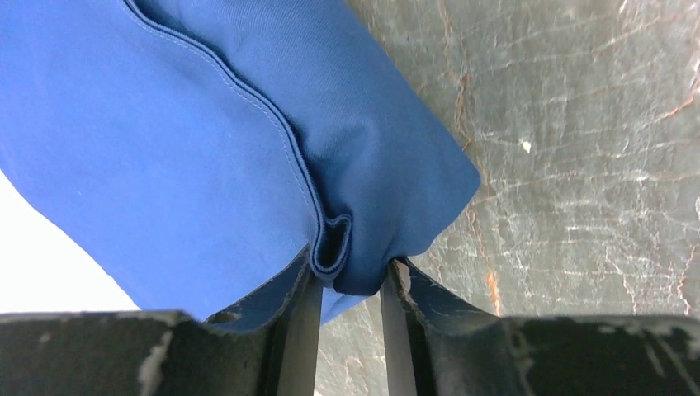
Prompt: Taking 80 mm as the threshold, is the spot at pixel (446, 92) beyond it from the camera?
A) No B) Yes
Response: B

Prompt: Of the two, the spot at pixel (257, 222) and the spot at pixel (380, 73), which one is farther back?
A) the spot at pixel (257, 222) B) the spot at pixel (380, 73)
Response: A

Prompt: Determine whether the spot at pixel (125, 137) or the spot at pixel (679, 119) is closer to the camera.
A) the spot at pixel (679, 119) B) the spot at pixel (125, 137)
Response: A

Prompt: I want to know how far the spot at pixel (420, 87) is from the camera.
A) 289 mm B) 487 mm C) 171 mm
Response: C

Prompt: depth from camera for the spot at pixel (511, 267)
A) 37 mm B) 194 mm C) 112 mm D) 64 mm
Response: B

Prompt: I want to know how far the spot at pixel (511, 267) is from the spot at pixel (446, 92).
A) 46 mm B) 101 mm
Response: B

